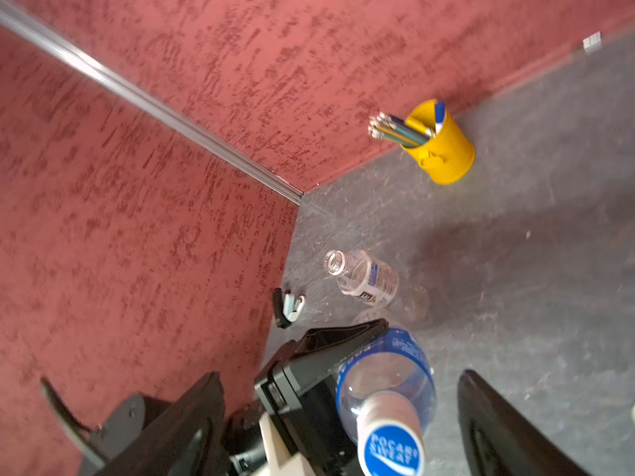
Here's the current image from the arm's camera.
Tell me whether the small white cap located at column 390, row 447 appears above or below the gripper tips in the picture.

below

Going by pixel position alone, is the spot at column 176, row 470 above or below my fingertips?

below

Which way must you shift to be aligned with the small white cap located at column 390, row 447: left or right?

right

